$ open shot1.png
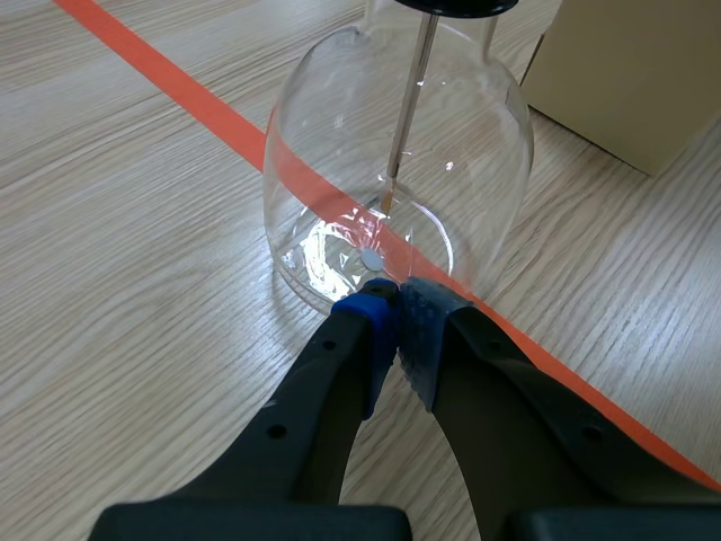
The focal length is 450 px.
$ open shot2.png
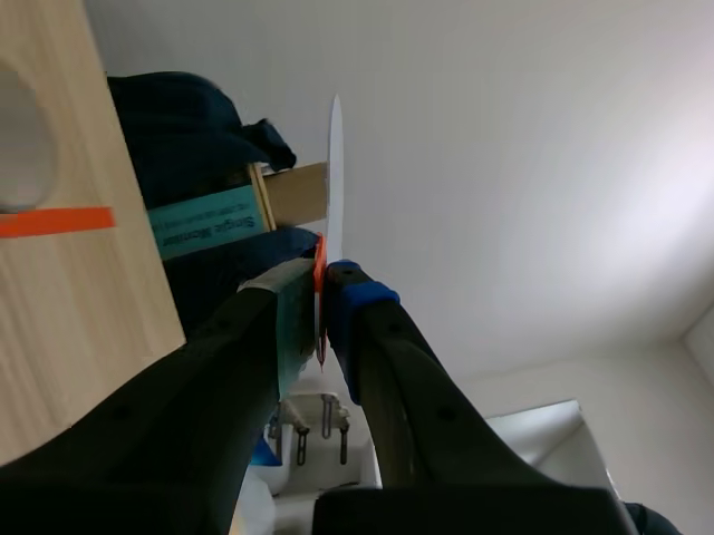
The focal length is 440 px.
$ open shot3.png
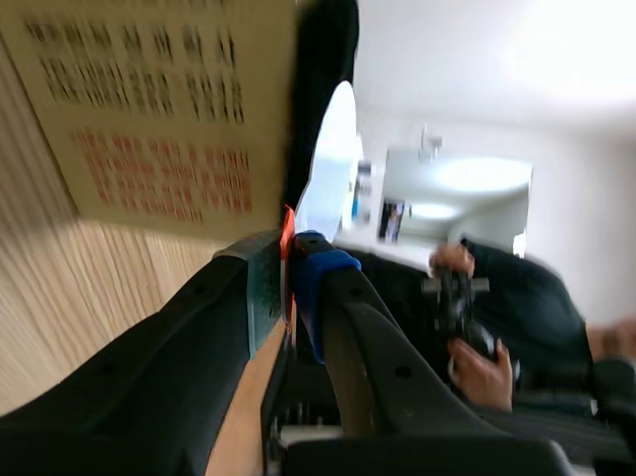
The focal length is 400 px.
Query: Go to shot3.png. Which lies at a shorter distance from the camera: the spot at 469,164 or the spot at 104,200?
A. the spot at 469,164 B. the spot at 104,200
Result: B
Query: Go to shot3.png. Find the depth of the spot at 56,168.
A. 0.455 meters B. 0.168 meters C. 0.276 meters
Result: B
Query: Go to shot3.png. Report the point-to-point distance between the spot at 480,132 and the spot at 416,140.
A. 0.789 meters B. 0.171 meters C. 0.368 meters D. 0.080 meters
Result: C
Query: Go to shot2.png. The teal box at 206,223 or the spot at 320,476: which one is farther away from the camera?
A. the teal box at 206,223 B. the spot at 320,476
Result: B
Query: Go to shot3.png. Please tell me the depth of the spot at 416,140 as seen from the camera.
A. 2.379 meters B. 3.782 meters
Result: A
